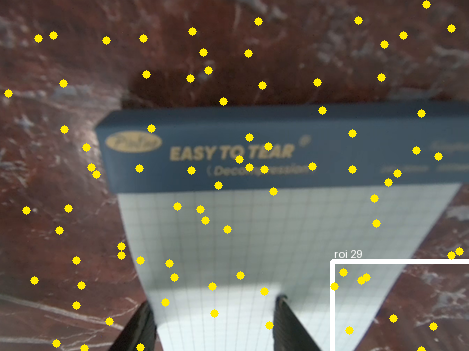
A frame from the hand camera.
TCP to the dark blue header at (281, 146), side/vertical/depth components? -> The displacement from the fingertips to the dark blue header at (281, 146) in the end-effector frame is 0.6 in right, 2.8 in up and 0.5 in back.
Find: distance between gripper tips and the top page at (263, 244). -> The Euclidean distance from the gripper fingertips to the top page at (263, 244) is 1.6 in.
